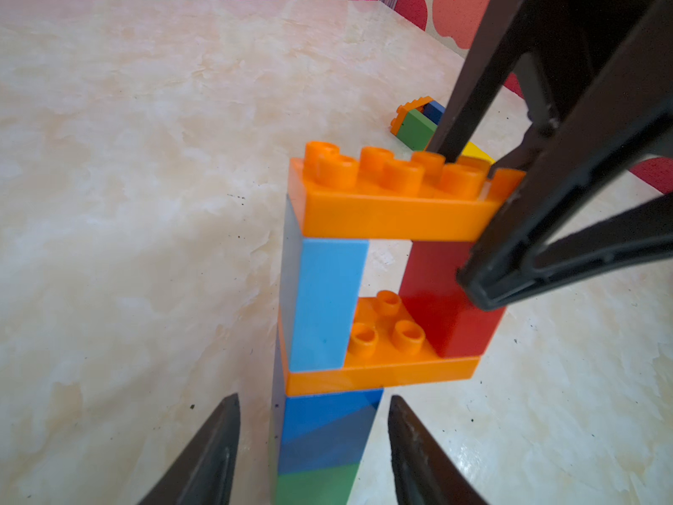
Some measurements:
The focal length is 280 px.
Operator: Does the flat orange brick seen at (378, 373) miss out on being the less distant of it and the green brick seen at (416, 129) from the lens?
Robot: No.
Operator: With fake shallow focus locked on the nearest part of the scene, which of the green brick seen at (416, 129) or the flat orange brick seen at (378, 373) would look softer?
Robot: The green brick.
